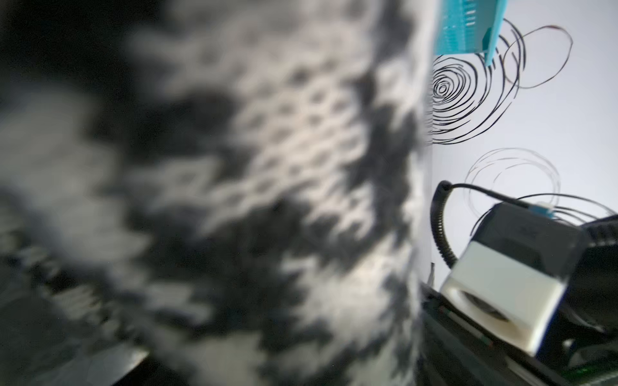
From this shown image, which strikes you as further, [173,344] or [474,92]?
[474,92]

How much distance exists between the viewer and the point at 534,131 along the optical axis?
53.5cm

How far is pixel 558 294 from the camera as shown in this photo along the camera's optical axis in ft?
0.247

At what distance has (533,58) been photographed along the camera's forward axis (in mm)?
522

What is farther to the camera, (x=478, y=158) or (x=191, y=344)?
(x=478, y=158)

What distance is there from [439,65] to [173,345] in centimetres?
81.3

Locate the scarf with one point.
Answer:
[233, 183]

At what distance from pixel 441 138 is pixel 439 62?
206 mm

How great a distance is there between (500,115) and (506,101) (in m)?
0.034

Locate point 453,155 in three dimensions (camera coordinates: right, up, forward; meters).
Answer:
(0.431, 0.107, 0.637)

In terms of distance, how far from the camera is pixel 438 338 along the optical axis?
0.072 m

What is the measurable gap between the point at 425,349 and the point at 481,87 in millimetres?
738

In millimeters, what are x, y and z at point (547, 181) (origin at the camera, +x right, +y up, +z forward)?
(595, 29, 532)

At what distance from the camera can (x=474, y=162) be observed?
611mm

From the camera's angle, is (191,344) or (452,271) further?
(452,271)

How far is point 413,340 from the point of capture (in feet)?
0.236

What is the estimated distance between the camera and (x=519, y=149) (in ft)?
1.820

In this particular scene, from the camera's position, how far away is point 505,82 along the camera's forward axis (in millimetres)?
556
